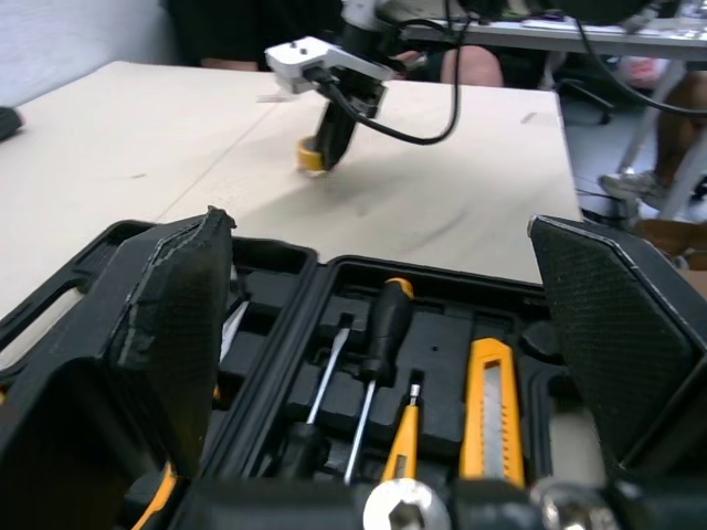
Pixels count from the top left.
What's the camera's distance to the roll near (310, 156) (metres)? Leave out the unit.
0.451
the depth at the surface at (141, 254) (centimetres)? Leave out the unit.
6.8
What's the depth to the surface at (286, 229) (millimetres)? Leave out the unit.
400
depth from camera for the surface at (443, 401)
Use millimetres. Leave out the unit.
240
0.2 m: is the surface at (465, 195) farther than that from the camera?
yep
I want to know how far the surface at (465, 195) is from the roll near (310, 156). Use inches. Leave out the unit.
6.4
